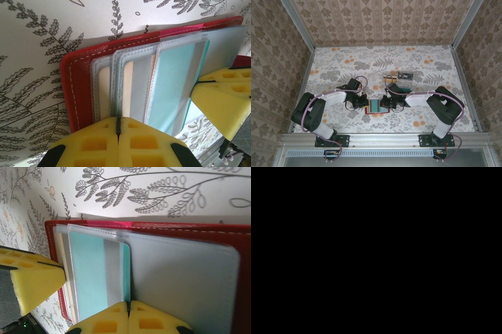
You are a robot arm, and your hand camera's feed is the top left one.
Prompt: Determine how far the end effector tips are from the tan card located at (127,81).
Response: 2.7 centimeters

